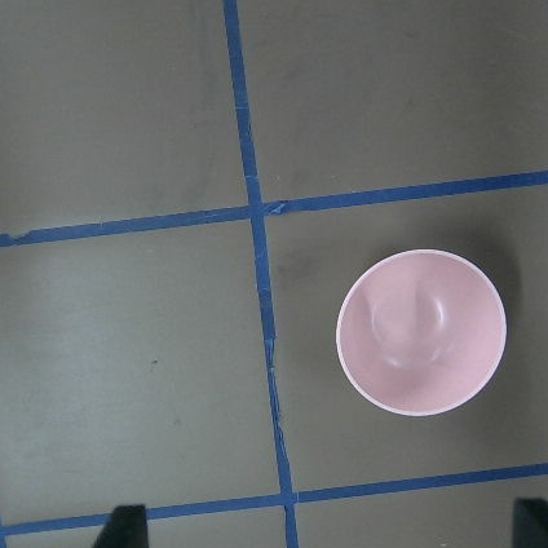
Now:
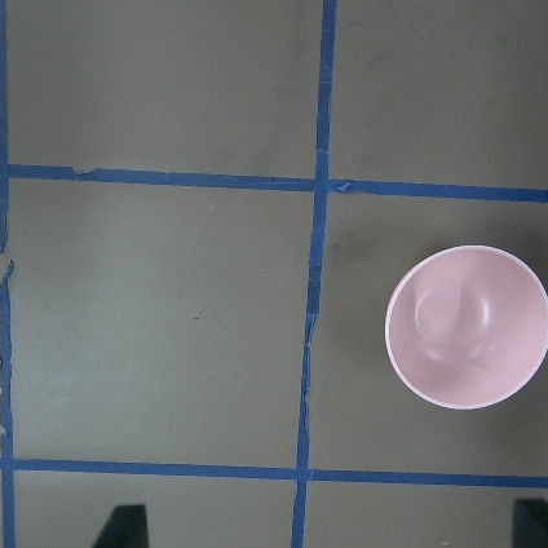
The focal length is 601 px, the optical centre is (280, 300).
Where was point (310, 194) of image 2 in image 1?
[247, 221]
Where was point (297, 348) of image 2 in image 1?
[261, 375]
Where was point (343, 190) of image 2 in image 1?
[278, 212]
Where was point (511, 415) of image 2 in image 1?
[488, 408]
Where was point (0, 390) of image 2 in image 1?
out of view
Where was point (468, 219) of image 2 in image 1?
[410, 220]
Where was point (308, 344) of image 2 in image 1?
[271, 370]
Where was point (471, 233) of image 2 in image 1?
[414, 234]
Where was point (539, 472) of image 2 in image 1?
[526, 460]
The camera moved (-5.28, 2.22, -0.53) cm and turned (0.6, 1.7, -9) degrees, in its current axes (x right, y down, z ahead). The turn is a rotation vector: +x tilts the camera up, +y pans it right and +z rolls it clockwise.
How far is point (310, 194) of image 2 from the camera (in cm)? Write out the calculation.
Match in image 1: (247, 221)
Lens distortion: small
Without the rotation = (247, 221) rotated by (-0.6, -1.7, 9) degrees = (242, 222)
Shift in x = 242 - 310 = -68 px
Pixels from centre = 242 - 280 = -38 px
Depth = (focal length * move right - pixels from centre * move ahead) / shift = (601 * (-5.28) - (-38) * (-0.53)) / (-68) = (-3173.28 - 20.14) / (-68) = -3193.42 / (-68) = 47.0 cm
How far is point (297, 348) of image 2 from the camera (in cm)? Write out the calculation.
Match in image 1: (261, 375)
Lens distortion: small
Without the rotation = (261, 375) rotated by (-0.6, -1.7, 9) degrees = (231, 376)
Shift in x = 231 - 297 = -66 px
Pixels from centre = 231 - 280 = -49 px
Depth = (focal length * move right - pixels from centre * move ahead) / shift = (601 * (-5.28) - (-49) * (-0.53)) / (-66) = (-3173.28 - 25.97) / (-66) = -3199.25 / (-66) = 48.5 cm
